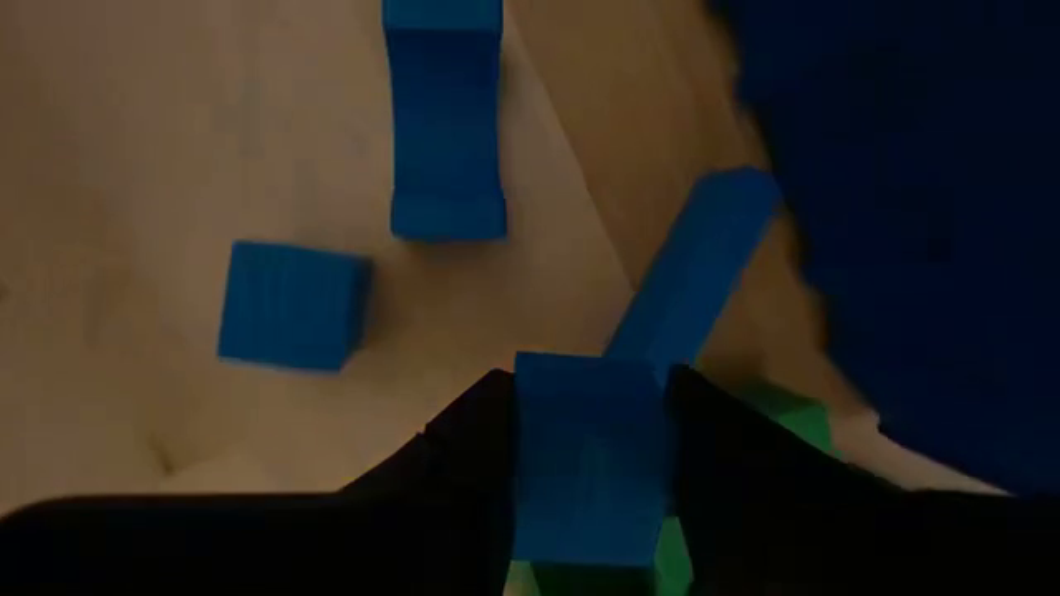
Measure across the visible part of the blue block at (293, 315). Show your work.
Actual span: about 2.9 cm
Endpoints: (286, 367), (303, 249)
Span in the image = sqrt((303 - 286)^2 + (367 - 249)^2) = 119 px
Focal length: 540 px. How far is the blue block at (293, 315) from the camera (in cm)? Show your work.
Depth = focal length * actual span / span in the image = 540 * 2.9 / 119 = 13.2 cm
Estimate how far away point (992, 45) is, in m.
0.107
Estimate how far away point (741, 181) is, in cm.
15.5
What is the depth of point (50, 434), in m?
0.153
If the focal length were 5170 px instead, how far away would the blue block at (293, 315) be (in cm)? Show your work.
Depth = focal length * actual span / span in the image = 5170 * 2.9 / 119 = 126.0 cm
